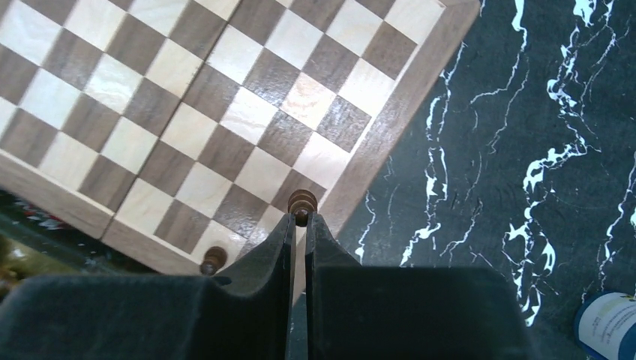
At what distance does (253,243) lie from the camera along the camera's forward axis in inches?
9.29

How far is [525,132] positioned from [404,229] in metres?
0.129

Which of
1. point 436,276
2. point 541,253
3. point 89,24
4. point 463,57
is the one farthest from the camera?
point 541,253

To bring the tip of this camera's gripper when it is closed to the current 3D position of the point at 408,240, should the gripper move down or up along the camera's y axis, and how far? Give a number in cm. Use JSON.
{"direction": "down", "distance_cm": 3.0}

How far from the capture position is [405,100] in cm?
23.4

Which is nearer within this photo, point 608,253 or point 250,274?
point 250,274

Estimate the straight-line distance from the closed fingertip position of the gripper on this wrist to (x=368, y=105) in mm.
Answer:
119

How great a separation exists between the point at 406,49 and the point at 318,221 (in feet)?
0.523

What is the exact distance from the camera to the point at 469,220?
27.3cm

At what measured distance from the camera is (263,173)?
0.231 m

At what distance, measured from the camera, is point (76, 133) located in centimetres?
21.8

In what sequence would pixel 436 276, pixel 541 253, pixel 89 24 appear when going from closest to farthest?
pixel 436 276 → pixel 89 24 → pixel 541 253

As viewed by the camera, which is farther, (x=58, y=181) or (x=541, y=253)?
(x=541, y=253)

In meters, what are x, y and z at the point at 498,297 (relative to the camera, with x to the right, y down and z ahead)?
(0.018, 0.012, 0.033)

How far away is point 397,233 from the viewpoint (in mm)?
270

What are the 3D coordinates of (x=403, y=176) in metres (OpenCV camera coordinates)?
(0.069, -0.005, 0.265)

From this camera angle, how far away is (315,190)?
236 millimetres

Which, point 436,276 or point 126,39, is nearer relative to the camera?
point 436,276

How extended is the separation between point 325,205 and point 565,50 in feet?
0.774

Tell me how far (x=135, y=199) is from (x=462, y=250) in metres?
0.259

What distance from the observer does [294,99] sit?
22.7cm

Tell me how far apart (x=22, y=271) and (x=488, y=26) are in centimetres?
41.0

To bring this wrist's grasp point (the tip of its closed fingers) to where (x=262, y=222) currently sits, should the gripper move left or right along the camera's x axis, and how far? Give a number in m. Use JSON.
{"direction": "left", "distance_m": 0.033}

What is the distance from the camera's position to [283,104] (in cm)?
22.7

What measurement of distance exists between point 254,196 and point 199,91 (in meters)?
0.081

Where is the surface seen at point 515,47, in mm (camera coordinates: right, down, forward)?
(160, -110, 261)

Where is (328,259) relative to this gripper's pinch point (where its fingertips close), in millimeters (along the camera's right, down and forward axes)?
(11, 4, -57)
